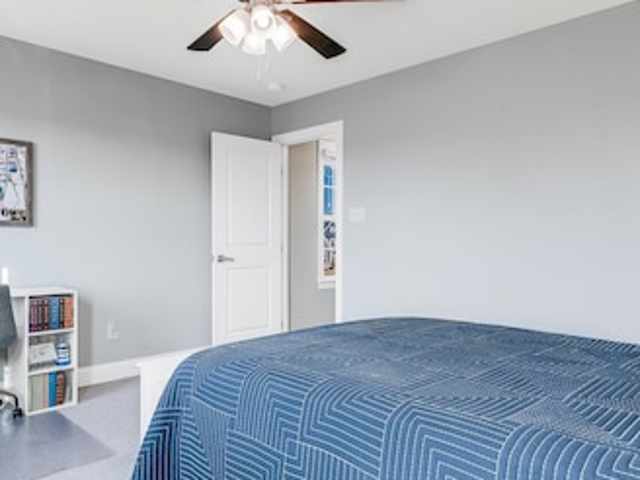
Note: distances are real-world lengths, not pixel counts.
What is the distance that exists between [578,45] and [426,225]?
58.4 inches

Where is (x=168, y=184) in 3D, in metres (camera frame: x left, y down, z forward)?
(1.25, -0.46, 4.26)

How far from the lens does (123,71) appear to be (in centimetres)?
399

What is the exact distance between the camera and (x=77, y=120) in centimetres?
375

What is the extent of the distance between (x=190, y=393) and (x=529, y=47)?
2873mm

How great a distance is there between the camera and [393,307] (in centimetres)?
396

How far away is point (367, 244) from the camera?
4154mm

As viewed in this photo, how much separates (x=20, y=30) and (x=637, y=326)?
411cm

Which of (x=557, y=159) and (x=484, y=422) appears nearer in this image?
(x=484, y=422)

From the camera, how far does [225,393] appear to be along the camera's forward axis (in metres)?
1.71

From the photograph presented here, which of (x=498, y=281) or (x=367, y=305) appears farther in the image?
(x=367, y=305)

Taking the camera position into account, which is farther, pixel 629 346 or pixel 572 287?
pixel 572 287

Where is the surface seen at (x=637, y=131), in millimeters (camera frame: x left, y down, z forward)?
(-1751, -593, 2782)

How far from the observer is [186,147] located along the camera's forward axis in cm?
436

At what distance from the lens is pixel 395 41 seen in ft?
11.1

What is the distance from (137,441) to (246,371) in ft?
4.67

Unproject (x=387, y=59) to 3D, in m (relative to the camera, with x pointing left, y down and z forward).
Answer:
(-0.50, -1.31, 3.72)

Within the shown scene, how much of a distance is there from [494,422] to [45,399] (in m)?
3.08

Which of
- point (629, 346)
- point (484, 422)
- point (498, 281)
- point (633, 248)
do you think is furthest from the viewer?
point (498, 281)

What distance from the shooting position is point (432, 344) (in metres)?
2.15

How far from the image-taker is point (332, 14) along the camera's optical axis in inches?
118

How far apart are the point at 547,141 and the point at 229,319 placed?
2911mm

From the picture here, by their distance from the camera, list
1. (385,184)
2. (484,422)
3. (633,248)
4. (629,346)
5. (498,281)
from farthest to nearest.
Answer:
(385,184)
(498,281)
(633,248)
(629,346)
(484,422)
